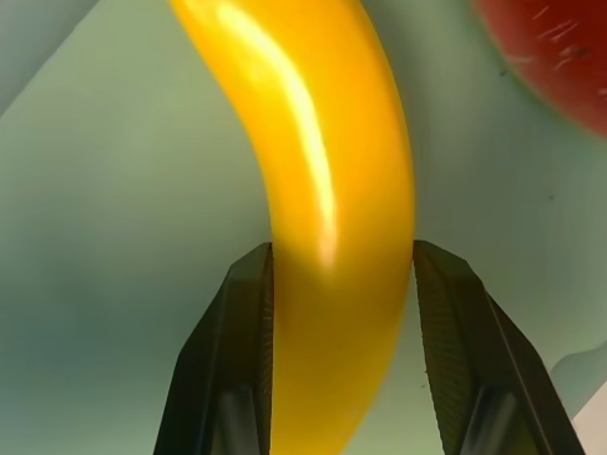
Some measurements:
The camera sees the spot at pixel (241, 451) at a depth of 8.5 centimetres.
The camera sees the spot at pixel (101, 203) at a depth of 13.3 centimetres.
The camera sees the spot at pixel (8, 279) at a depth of 13.1 centimetres.
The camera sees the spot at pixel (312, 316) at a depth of 12.1 centimetres.
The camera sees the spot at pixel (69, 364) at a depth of 14.0 centimetres.
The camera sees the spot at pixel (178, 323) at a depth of 14.3 centimetres.
